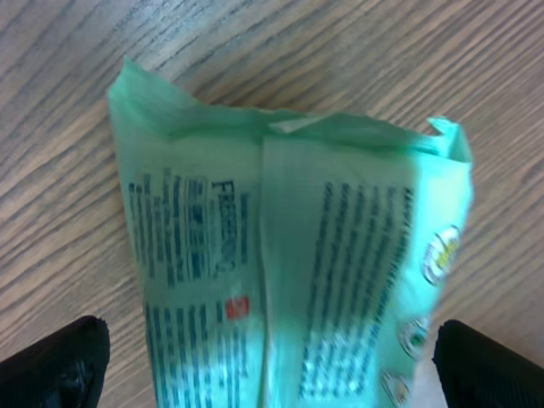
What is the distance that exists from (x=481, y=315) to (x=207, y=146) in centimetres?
23.5

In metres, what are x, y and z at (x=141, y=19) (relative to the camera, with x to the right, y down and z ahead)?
(-0.055, -0.077, 0.154)

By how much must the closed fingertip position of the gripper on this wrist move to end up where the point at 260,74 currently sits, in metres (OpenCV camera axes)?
(-0.006, -0.094, 0.072)

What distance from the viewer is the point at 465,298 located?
0.741 ft

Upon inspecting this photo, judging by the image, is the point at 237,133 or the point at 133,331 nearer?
the point at 237,133

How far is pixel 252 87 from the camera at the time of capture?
0.168 meters

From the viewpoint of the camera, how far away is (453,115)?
0.185 metres

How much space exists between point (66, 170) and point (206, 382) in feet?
0.428

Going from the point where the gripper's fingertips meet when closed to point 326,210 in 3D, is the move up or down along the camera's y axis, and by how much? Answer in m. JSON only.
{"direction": "up", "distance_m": 0.033}

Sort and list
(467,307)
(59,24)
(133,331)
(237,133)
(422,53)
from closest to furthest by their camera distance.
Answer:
(237,133) → (59,24) → (422,53) → (133,331) → (467,307)

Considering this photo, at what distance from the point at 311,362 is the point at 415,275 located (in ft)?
0.102

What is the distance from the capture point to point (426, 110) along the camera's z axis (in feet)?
0.599

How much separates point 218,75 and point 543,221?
203mm

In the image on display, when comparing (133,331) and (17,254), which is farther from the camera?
(133,331)

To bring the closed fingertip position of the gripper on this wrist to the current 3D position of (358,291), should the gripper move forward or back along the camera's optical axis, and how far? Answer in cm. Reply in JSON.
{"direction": "back", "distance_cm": 2.1}

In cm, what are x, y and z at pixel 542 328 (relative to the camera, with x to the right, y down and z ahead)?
(18.1, 8.3, 24.3)

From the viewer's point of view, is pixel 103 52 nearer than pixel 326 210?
No

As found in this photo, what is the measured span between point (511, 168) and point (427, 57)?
81 millimetres

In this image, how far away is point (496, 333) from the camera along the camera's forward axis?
0.240 metres

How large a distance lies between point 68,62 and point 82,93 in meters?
0.013

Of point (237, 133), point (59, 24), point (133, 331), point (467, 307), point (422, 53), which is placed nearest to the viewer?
point (237, 133)

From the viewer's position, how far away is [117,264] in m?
0.189

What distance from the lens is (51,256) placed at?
183 mm

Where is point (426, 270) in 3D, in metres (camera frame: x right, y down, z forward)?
(0.031, 0.013, 0.073)

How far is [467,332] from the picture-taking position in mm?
82

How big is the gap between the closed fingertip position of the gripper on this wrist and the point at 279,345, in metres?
0.014

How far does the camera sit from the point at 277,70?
16.7 cm
